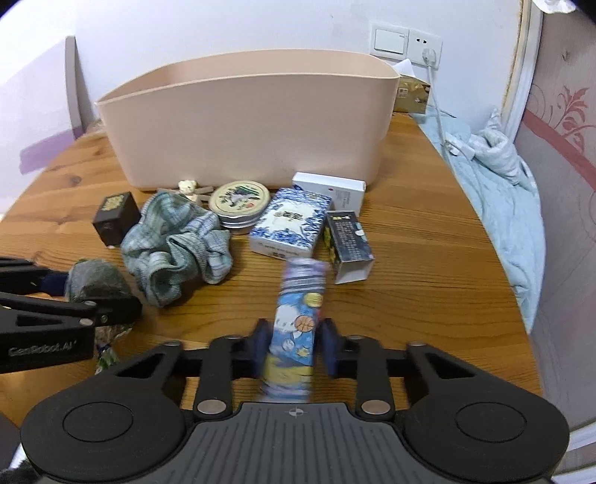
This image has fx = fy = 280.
The wall socket is at a depth of 44.7 centimetres.
To grasp the dark starry box located at [348, 242], the gripper must open about 2.6 centimetres.
Along the camera's viewing axis, the blue blanket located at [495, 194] is 39.4 centimetres out.
Out of the dark starry box located at [348, 242] and the long blue cartoon box located at [298, 319], closest to the camera is the long blue cartoon box.
